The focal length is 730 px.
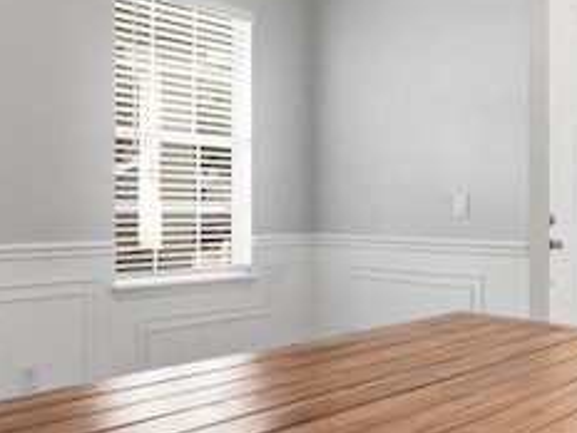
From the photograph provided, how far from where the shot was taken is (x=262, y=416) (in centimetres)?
144

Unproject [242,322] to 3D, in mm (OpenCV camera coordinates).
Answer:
(-271, 605, 4178)

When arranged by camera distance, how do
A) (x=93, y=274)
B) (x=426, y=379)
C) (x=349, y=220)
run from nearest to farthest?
(x=426, y=379)
(x=93, y=274)
(x=349, y=220)

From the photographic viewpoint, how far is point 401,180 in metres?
4.17

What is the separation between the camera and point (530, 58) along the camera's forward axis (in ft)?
12.0

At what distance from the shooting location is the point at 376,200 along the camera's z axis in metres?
4.30

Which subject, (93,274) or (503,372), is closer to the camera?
(503,372)

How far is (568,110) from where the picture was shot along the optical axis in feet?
14.7

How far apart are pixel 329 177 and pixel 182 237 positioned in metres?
1.05

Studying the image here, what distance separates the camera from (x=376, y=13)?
14.0ft

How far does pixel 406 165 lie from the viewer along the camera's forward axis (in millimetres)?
4150

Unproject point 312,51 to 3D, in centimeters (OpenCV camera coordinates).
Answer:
(14, -104, 461)

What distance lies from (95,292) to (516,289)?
205 cm

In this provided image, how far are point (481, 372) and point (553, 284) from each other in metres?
2.71

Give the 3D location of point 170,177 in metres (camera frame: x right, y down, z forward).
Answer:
(-0.65, -0.21, 3.93)

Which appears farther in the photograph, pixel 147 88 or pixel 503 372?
pixel 147 88

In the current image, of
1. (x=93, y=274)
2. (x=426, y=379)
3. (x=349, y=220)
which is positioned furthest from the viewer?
(x=349, y=220)

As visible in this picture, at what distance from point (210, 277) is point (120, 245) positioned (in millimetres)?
565

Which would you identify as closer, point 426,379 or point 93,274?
point 426,379

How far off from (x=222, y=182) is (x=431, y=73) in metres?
1.31

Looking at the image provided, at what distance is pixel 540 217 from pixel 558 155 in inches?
31.9

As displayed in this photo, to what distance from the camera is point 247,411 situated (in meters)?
1.47

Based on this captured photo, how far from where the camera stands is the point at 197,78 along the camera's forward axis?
13.3ft
